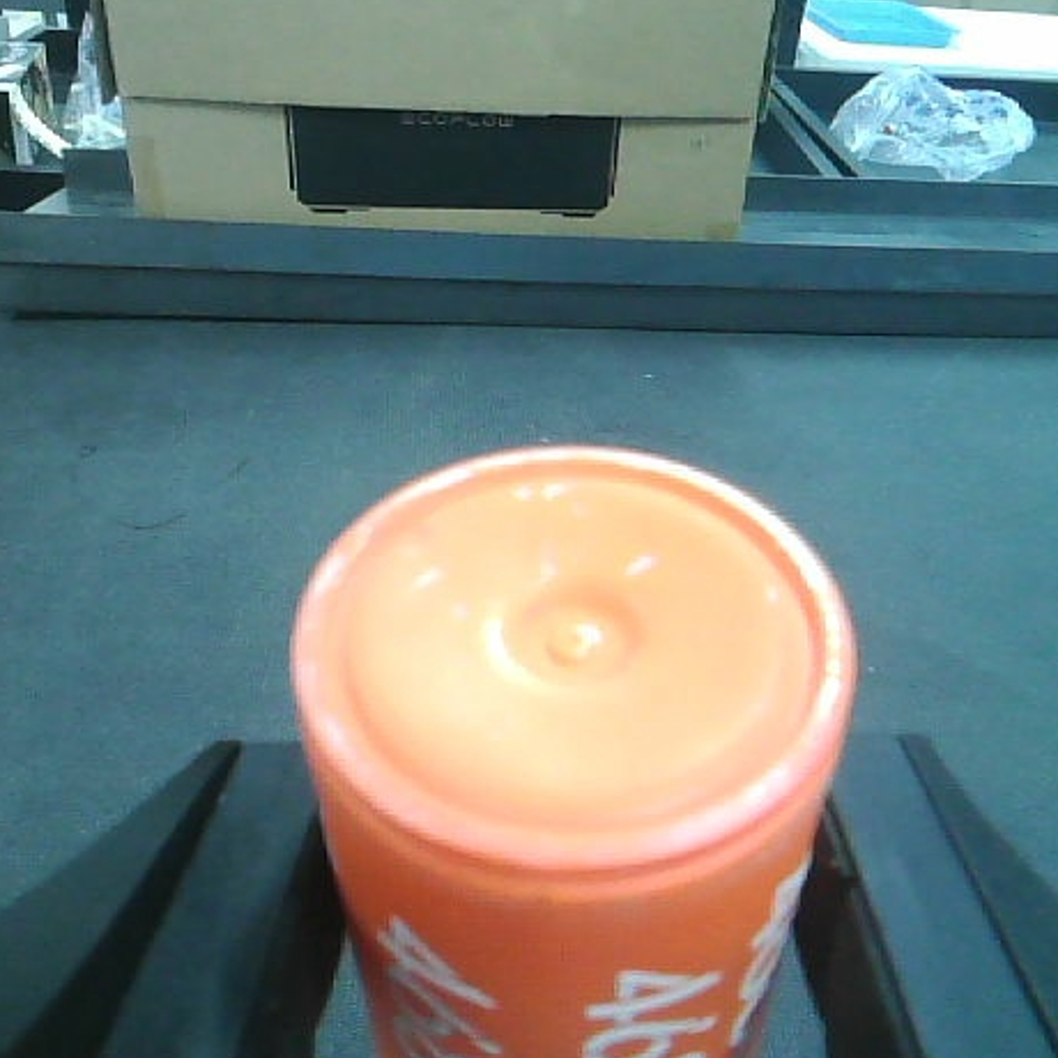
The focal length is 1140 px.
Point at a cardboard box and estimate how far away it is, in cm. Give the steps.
Pixel: (518, 67)
Edge pixels: (127, 112), (755, 112)
Span in pixels = 755 − 127 = 628 px
True span ≈ 45.9 cm
Depth = focal length × true span ÷ span in pixels = 1140 × 45.9 ÷ 628 = 83.3 cm
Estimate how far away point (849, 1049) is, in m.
0.085
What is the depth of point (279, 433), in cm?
76.8
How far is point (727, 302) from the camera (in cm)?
94.0
